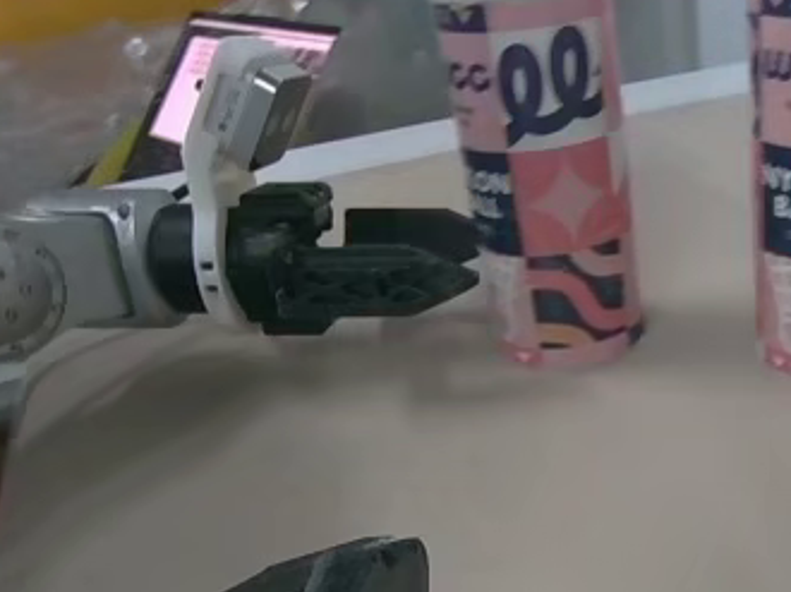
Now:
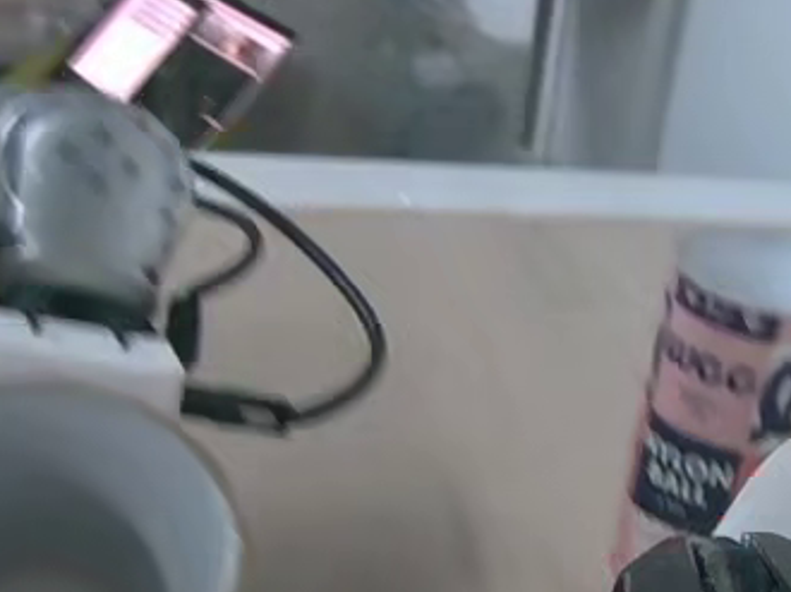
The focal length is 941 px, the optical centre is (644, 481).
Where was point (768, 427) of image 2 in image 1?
out of view
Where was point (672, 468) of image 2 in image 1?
out of view
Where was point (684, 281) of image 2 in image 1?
out of view
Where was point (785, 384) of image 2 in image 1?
out of view
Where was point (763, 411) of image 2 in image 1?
out of view
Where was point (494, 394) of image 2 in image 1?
hidden
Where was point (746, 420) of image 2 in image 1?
out of view
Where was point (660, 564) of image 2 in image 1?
on the gripper
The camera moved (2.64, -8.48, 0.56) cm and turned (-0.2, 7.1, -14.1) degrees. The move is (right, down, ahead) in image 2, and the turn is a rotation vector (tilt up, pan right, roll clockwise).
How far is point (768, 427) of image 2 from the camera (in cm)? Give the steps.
Same point in image 1: out of view, so can't triangulate
Estimated depth ~ 30.5 cm
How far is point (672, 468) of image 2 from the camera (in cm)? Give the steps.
Same point in image 1: out of view, so can't triangulate
Estimated depth ~ 32.2 cm
